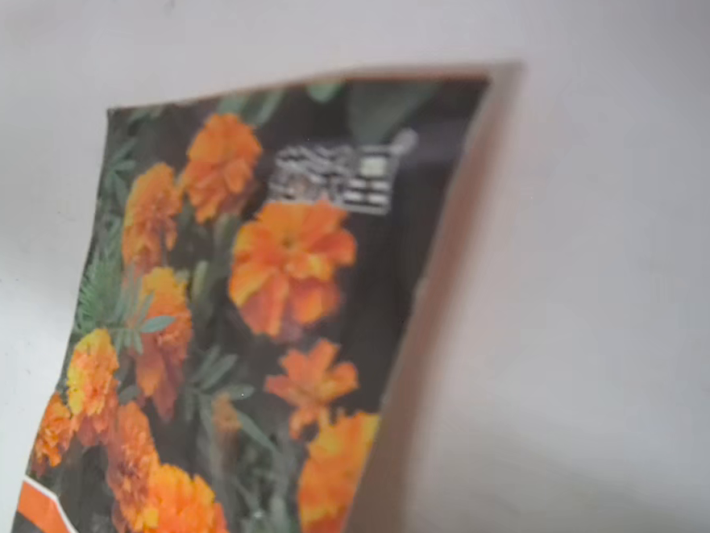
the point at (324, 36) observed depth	10.5cm
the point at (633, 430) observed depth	7.1cm
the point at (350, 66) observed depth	10.0cm
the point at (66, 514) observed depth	11.6cm
